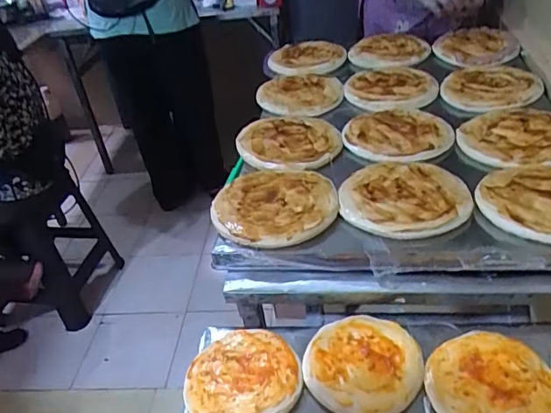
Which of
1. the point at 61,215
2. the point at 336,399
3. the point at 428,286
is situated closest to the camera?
the point at 336,399

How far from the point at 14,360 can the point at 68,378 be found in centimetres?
24.4

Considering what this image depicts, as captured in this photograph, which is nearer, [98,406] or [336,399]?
[336,399]

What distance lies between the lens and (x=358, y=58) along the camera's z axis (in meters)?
1.25

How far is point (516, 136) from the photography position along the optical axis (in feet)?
2.91

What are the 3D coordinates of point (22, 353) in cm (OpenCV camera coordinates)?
(-88.8, 51.5, 174.7)

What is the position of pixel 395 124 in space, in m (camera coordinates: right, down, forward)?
(0.238, -0.162, 0.986)

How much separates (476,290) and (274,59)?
802 millimetres

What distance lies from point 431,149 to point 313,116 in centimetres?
28.8

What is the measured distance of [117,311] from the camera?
1.85 metres

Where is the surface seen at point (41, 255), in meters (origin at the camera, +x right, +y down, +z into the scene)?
(-0.765, 0.162, 1.629)

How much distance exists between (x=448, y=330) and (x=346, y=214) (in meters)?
0.22

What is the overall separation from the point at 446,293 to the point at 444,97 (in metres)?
0.53

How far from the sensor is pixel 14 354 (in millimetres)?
1747

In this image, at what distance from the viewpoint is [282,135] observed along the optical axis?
1017mm

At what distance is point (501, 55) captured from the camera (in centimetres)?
115.4

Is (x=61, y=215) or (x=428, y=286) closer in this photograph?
(x=428, y=286)

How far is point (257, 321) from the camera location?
0.78m

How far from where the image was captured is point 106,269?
6.870 ft

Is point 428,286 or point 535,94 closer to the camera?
point 428,286

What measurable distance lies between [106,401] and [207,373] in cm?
107.8

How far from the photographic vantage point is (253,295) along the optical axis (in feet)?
2.40

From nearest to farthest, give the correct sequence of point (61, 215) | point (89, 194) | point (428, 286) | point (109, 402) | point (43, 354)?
1. point (428, 286)
2. point (109, 402)
3. point (43, 354)
4. point (61, 215)
5. point (89, 194)
